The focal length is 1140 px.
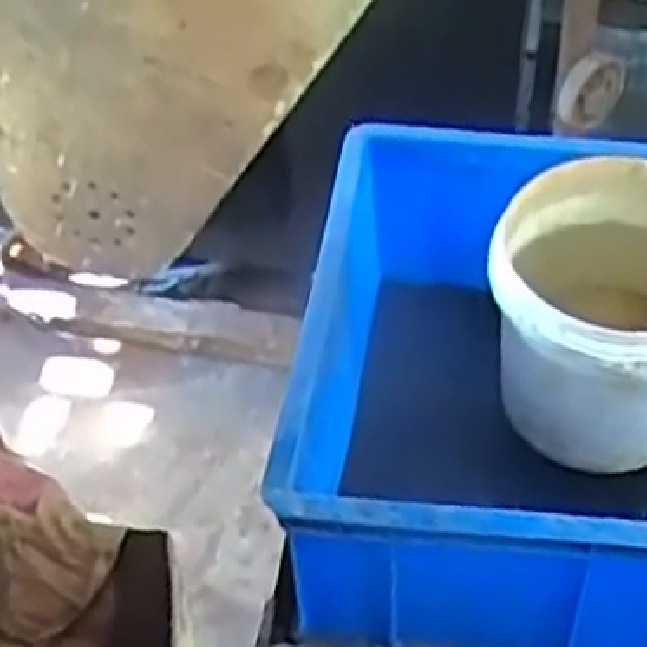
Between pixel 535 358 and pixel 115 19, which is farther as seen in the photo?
pixel 115 19

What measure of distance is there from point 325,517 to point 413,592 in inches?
3.48

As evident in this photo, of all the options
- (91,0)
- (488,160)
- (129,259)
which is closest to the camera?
(488,160)

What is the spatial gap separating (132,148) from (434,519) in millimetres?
924

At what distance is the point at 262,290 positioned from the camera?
5.744ft

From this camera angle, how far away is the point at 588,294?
80.8cm

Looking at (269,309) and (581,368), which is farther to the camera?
(269,309)

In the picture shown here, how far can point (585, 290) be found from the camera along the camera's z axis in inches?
31.68

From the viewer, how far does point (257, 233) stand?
1676 millimetres

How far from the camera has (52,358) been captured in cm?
173.1

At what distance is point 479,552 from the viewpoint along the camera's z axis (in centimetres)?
57.5

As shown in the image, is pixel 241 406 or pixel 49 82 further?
pixel 241 406

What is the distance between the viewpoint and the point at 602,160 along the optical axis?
29.09 inches

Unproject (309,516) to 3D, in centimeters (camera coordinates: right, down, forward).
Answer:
(-0.7, 9.8, 57.4)

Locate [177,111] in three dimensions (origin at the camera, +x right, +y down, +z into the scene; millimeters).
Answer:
(-166, -241, 1347)

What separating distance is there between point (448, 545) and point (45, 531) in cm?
21.3

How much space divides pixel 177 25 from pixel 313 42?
5.78 inches

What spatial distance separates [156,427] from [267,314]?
0.23 metres

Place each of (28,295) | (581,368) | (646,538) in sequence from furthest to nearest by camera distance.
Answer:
1. (28,295)
2. (581,368)
3. (646,538)

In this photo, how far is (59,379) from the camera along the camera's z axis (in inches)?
67.39

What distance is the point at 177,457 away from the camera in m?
1.61

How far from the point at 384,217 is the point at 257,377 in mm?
883

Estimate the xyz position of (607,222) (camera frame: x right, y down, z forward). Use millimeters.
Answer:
(191, -68, 763)
